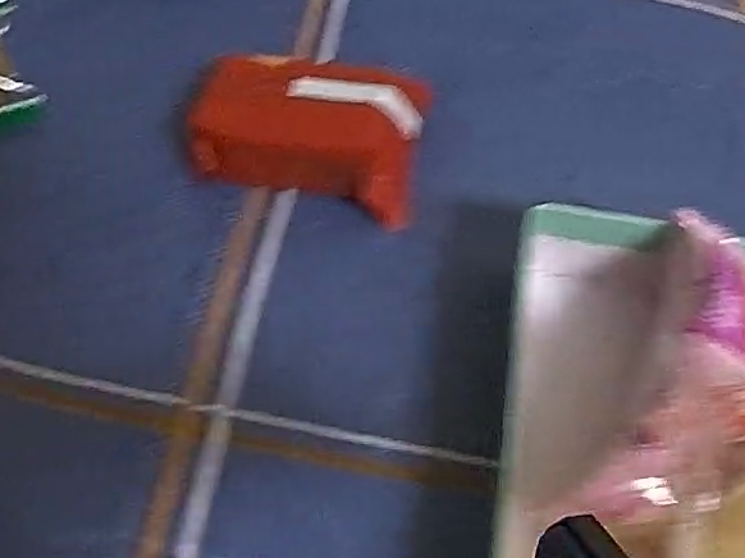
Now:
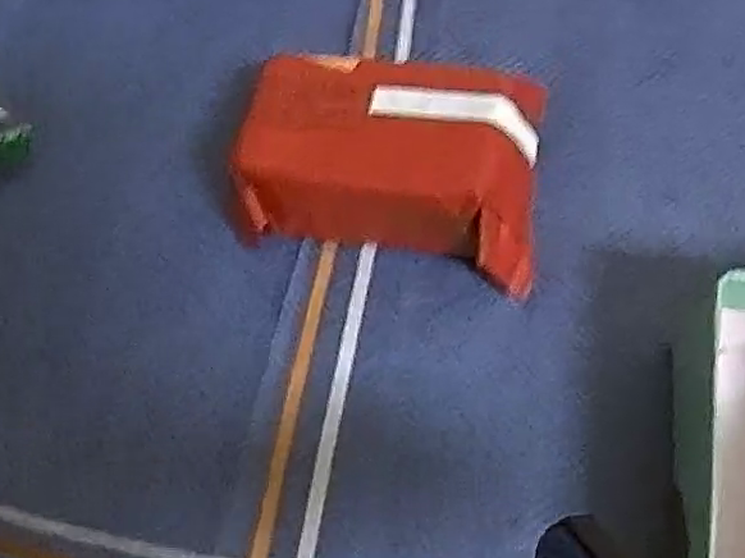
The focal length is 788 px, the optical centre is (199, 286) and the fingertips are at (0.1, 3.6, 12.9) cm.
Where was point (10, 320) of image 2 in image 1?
[22, 230]
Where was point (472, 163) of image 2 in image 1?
[361, 132]
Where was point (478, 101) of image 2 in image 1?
[370, 89]
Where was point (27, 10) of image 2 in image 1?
[41, 14]
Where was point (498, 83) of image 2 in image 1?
[390, 79]
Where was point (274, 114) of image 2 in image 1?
[220, 94]
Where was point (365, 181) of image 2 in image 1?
[283, 141]
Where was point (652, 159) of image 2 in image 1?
[515, 141]
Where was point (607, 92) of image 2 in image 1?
[484, 92]
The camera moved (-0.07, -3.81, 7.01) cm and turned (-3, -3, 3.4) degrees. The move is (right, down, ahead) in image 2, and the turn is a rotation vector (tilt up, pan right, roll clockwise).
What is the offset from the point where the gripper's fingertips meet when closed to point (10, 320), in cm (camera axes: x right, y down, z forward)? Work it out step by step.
Same point in image 1: (22, 230)
Lens distortion: small
With the camera's turn undone = (22, 230) rotated by (3, 3, -3.4) degrees = (60, 199)
Parallax in y = 199 − 320 = -121 px
Pixels from centre = 199 − 286 = -87 px
Depth = (focal length × move down − pixels from centre × move ahead) / parallax = (788 × (-3.81) − (-87) × 7.01) / (-121) = (-3002.28 − (-609.87)) / (-121) = -2392.41 / (-121) = 19.8 cm
Right of the camera = (x − centre x) × depth / focal length = (10 − 199) × 19.8 / 788 = -4.7 cm
Down from the camera = (y − centre y) × depth / focal length = (320 − 286) × 19.8 / 788 = 0.9 cm
Offset = (right, down, depth) − fingertips = (-4.7, 0.9, 19.8) − (0.1, 3.6, 12.9) = (-4.8, -2.7, 6.9) cm
Between the fingers? no
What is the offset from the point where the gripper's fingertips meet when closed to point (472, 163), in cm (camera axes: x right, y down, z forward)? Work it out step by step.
Same point in image 1: (361, 132)
Lens distortion: large, but it has little effect on this depth
With the camera's turn undone = (361, 132) rotated by (3, 3, -3.4) degrees = (396, 76)
Parallax in y = 76 − 163 = -87 px
Pixels from centre = 76 − 286 = -210 px
Depth = (focal length × move down − pixels from centre × move ahead) / parallax = (788 × (-3.81) − (-210) × 7.01) / (-87) = (-3002.28 − (-1472.1)) / (-87) = -1530.18 / (-87) = 17.6 cm
Right of the camera ≈ 6.4 cm
Down from the camera ≈ -2.9 cm
Offset = (right, down, depth) − fingertips = (6.4, -2.9, 17.6) − (0.1, 3.6, 12.9) = (6.3, -6.5, 4.7) cm
Between the fingers? no
